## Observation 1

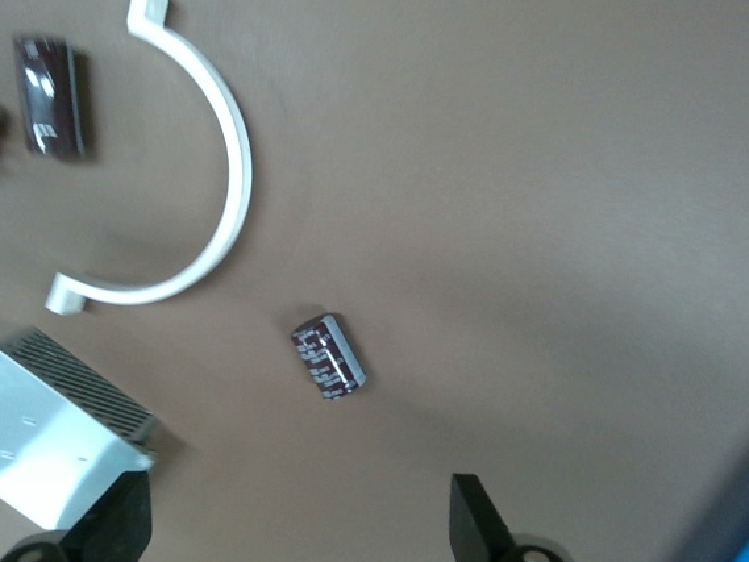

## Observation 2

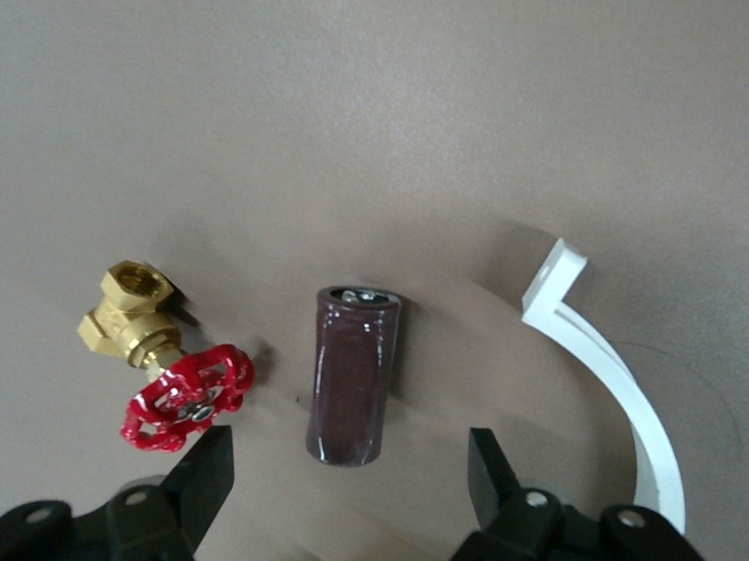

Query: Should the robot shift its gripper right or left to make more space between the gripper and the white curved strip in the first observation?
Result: Right.
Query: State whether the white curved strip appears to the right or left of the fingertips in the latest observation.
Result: Right.
